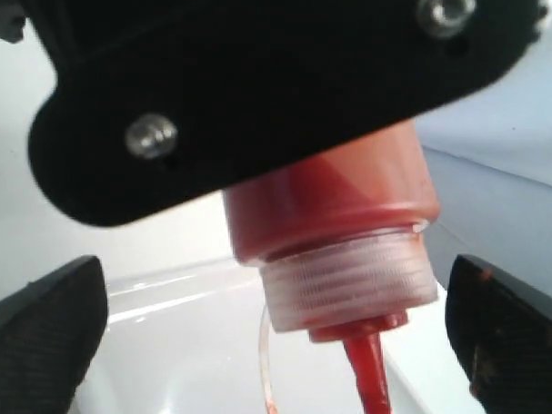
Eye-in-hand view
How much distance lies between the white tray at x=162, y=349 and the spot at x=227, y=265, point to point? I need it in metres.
Estimated: 0.093 m.
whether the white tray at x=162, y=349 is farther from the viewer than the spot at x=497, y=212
no
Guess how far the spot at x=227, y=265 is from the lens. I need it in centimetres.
Maybe 35.0 cm.
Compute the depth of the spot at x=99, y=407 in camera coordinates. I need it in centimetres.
Close to 23.0 cm.
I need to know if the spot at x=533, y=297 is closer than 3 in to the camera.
no
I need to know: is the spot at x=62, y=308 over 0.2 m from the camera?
no
